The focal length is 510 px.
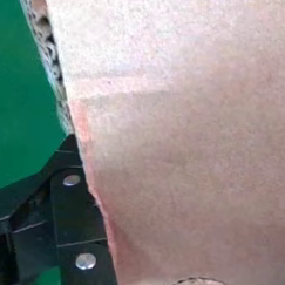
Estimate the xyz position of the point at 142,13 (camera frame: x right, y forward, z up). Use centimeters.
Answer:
(0.0, 10.2, 2.6)

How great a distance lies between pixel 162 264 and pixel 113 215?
1.8 cm

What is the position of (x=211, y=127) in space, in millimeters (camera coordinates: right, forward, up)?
(15, 110, 3)

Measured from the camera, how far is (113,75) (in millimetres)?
109

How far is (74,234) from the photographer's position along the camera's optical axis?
0.110 meters

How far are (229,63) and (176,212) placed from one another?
0.126 feet

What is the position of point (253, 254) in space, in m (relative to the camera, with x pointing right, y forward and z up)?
(0.027, 0.122, -0.027)

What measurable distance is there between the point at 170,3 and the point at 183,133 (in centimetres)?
2.9

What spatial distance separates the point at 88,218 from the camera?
114 millimetres

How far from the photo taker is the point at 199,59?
0.341ft

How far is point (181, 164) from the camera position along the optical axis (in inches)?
4.56

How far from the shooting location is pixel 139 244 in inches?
5.01

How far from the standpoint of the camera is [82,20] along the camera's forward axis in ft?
0.345

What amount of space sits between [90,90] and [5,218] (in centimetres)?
3.5

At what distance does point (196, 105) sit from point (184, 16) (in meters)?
0.019

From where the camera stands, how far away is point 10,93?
4.455 feet

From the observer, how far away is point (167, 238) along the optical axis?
125mm
